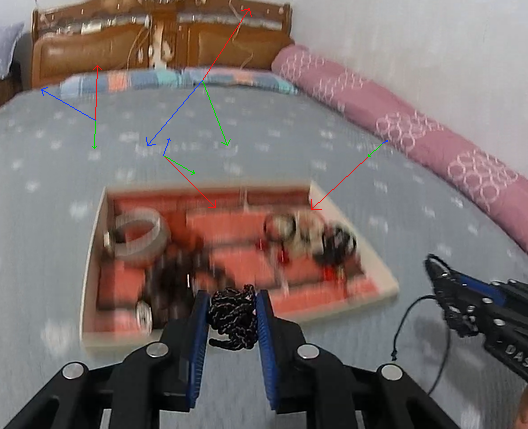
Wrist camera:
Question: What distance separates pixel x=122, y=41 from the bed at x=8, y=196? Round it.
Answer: Roughly 57 inches.

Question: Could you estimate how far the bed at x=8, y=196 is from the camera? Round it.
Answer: Roughly 13 inches.

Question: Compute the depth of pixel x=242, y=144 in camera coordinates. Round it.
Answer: Roughly 26 inches.

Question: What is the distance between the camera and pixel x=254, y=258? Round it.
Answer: Roughly 13 inches.

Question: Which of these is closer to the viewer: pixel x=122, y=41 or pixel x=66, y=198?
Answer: Pixel x=66, y=198.

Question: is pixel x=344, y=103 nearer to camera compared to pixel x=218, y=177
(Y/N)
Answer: N.

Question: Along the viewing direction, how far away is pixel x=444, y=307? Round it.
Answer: Roughly 7 inches.

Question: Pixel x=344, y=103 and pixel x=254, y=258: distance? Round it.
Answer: Roughly 42 inches.

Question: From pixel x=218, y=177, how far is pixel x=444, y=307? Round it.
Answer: Roughly 16 inches.

